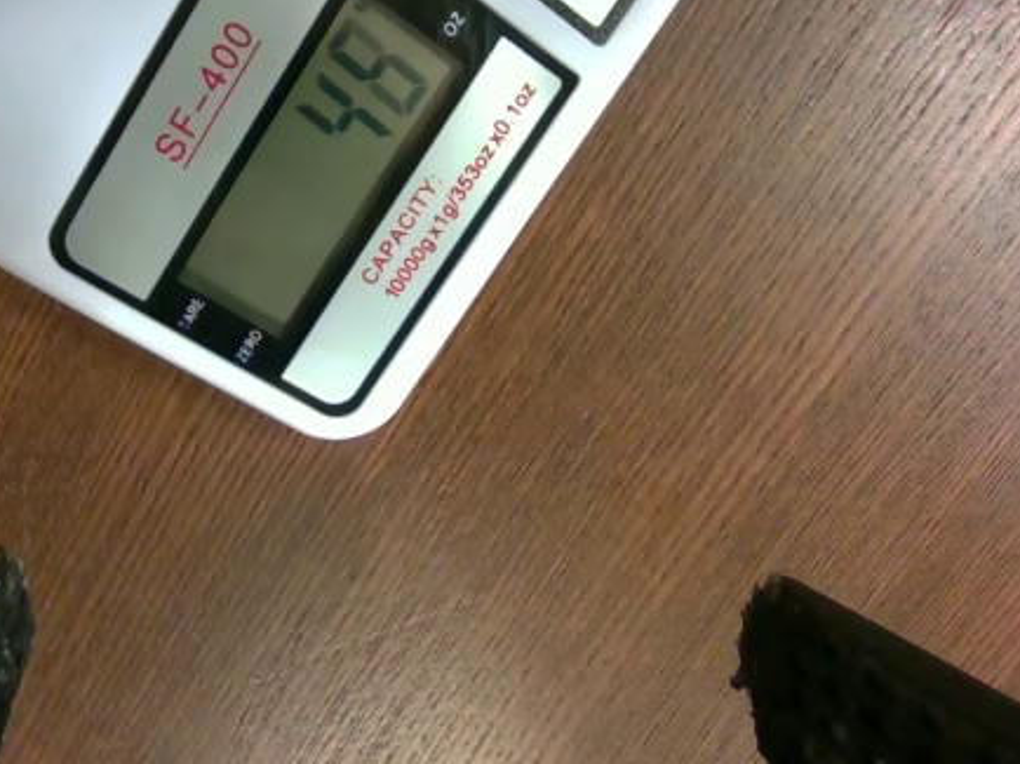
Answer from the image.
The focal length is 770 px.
<question>Report the longest visible dimension of the display at 360,104.
[A] 5.1 centimeters [B] 8.1 centimeters</question>
<answer>A</answer>
<question>Give me the width of the display at 360,104, please. [cm]</question>
<answer>2.0 centimeters</answer>
<question>what's the real distance the display at 360,104 to the scale at 236,118
[A] 3.7 centimeters [B] 1.9 centimeters</question>
<answer>B</answer>
